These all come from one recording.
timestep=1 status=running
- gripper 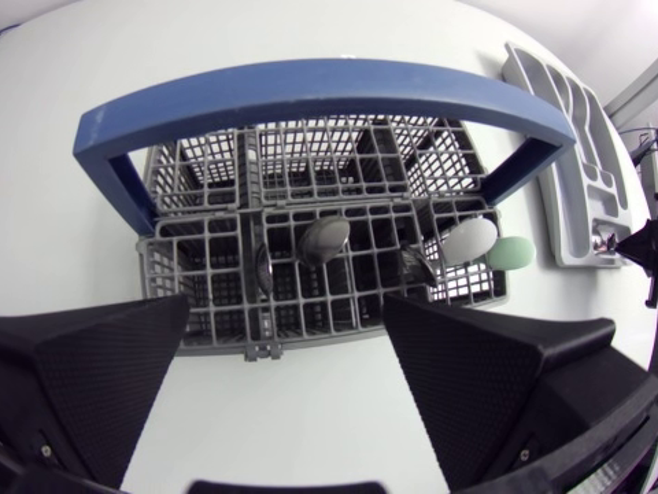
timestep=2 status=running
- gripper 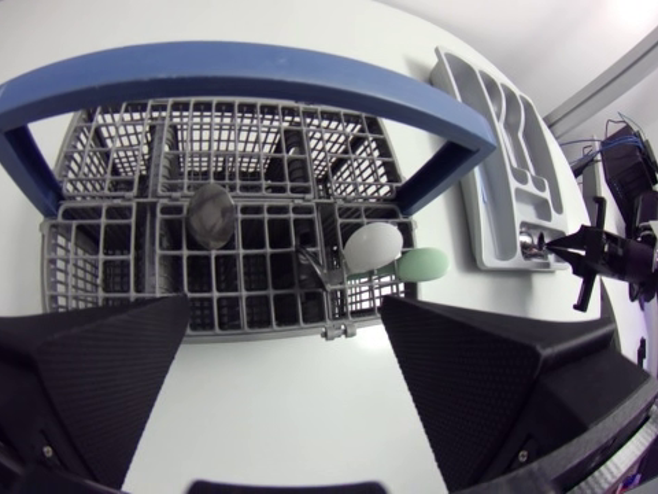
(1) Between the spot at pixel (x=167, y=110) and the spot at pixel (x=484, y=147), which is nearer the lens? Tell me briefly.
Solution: It looks like the spot at pixel (x=484, y=147) is nearer.
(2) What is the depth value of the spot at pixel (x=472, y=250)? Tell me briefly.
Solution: About 38.7 cm from the camera.
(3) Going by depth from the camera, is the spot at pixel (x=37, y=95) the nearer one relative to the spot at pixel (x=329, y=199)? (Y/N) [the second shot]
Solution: Y
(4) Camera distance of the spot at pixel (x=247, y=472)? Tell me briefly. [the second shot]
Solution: That's 22.4 cm.
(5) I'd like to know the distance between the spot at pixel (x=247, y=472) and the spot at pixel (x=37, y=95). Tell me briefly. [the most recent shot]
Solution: Close to 30.6 cm.
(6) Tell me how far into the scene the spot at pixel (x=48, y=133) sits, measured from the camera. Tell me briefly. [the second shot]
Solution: Close to 21.8 cm.
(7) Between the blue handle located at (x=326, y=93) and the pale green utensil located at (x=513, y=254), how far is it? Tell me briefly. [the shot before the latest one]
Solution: Estimated: 15.4 cm.
